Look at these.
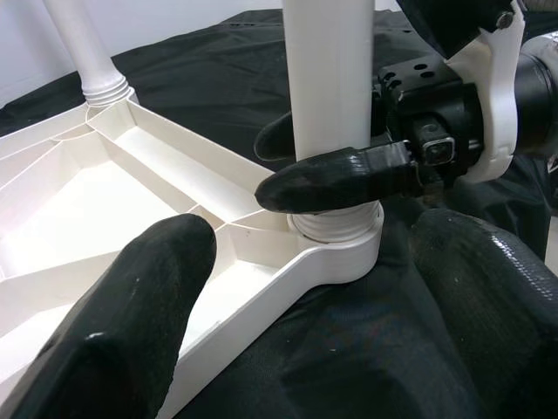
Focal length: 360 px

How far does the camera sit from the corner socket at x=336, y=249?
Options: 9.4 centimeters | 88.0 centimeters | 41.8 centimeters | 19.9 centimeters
19.9 centimeters

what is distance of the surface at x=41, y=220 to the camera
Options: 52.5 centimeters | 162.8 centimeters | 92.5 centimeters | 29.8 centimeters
29.8 centimeters

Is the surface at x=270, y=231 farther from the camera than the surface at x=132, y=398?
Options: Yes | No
Yes

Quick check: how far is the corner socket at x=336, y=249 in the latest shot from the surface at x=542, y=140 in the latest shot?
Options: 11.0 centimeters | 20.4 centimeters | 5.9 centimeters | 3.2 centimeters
11.0 centimeters

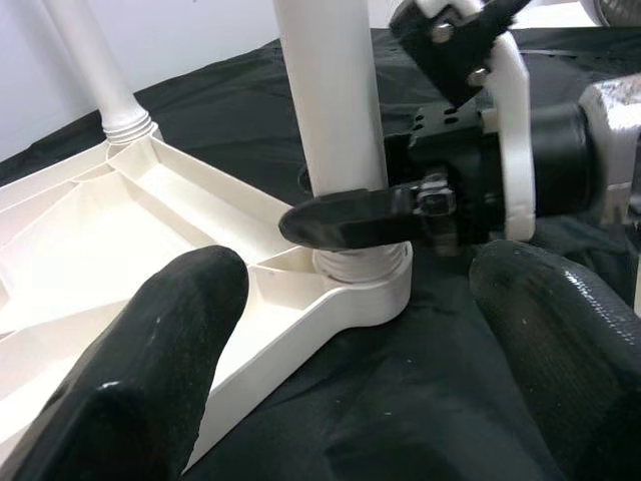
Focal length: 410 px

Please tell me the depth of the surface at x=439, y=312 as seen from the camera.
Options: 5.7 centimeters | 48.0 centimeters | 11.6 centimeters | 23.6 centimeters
23.6 centimeters

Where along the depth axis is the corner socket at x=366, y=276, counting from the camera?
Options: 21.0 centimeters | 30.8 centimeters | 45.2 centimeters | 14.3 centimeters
21.0 centimeters

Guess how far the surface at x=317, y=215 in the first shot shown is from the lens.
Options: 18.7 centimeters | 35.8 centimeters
18.7 centimeters

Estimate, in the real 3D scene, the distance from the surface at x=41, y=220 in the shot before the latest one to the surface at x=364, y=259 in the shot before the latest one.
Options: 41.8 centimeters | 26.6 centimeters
26.6 centimeters

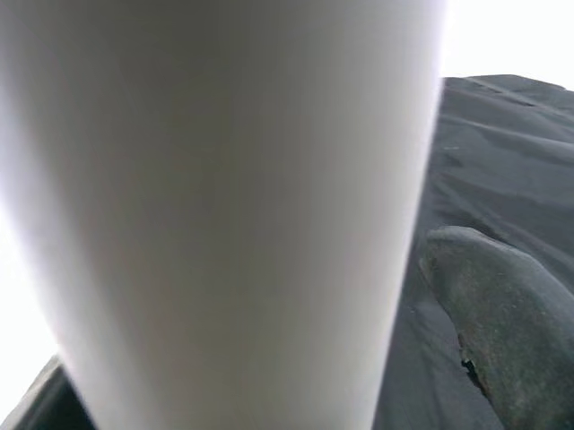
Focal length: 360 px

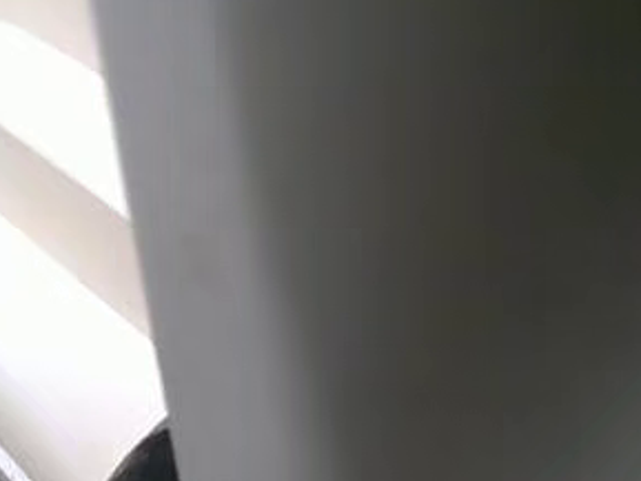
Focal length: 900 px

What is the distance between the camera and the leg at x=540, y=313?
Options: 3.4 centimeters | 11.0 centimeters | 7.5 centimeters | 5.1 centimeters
5.1 centimeters

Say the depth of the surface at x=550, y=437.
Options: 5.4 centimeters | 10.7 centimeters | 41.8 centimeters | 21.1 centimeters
5.4 centimeters

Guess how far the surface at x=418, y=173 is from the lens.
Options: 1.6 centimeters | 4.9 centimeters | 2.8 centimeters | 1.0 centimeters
4.9 centimeters

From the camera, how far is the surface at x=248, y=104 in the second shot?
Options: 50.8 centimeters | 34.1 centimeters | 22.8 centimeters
50.8 centimeters

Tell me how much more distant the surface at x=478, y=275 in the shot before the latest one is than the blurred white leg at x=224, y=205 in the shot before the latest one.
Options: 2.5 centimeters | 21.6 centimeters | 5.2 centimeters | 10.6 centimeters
2.5 centimeters

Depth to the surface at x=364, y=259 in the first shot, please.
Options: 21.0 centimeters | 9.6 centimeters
21.0 centimeters

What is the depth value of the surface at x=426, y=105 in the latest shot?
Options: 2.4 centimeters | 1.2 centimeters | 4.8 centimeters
4.8 centimeters

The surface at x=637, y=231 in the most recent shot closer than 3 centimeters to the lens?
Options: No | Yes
No

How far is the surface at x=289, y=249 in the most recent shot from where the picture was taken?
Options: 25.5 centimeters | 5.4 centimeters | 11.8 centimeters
5.4 centimeters

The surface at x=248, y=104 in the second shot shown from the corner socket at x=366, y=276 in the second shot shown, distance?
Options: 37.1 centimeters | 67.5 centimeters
37.1 centimeters

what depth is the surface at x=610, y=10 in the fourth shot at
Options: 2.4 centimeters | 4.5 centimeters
4.5 centimeters

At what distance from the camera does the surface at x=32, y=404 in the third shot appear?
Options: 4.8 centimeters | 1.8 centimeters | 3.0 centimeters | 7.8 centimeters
4.8 centimeters

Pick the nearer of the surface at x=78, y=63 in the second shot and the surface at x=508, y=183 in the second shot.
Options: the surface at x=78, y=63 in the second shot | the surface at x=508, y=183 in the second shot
the surface at x=508, y=183 in the second shot

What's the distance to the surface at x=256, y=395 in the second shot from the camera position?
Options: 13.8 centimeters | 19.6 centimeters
19.6 centimeters

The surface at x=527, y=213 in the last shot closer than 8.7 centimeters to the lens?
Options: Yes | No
Yes

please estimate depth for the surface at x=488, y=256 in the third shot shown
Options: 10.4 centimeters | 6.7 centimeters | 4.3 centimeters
6.7 centimeters

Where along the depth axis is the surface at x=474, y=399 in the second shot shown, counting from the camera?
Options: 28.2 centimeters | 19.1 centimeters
19.1 centimeters

